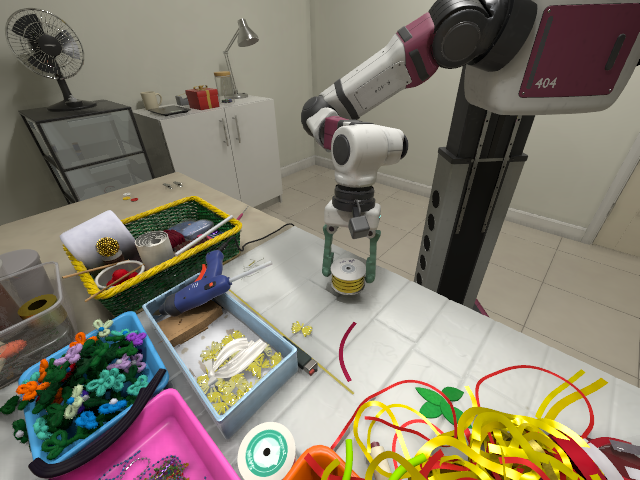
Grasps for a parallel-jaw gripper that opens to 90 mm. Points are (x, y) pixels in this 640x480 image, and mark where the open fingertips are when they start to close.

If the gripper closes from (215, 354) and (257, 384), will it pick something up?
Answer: Yes

